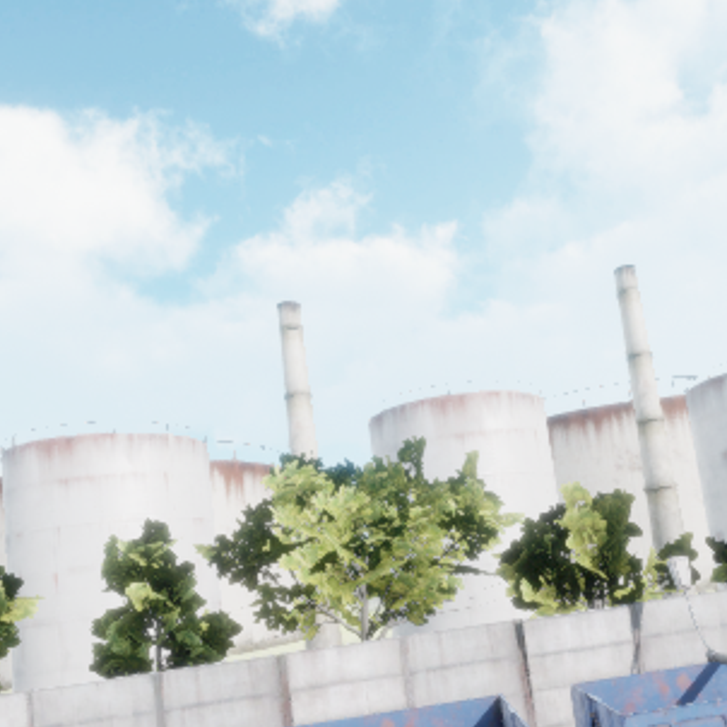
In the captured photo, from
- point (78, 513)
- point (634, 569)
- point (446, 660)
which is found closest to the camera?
point (446, 660)

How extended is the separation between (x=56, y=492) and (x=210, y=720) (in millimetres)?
35592

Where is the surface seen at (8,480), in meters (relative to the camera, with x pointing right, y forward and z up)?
(-22.42, 53.70, -8.22)

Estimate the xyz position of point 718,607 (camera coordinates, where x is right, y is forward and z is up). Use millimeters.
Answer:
(9599, 18879, -6653)

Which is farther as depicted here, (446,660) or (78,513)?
(78,513)

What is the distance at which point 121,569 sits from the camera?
24845 millimetres

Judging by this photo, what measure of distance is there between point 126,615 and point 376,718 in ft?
35.0

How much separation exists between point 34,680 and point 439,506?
1473 inches

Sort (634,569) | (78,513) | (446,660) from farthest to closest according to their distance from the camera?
(78,513)
(634,569)
(446,660)

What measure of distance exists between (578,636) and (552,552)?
4354 millimetres

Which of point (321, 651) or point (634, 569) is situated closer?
point (321, 651)

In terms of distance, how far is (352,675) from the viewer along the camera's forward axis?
19091mm

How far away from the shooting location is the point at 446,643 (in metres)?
19.2

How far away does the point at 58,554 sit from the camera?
164ft

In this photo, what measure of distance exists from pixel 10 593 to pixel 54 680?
27.1 metres

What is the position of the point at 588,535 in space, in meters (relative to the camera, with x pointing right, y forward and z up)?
(6.16, 19.85, -4.77)

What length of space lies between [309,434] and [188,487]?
9104 millimetres

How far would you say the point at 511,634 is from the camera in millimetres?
19102

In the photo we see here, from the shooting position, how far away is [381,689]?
62.1 feet

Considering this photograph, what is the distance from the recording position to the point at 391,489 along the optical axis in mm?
22958

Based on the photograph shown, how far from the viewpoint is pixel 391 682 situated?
18974 mm

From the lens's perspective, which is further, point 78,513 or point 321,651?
point 78,513

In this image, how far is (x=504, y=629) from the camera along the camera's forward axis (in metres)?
19.2
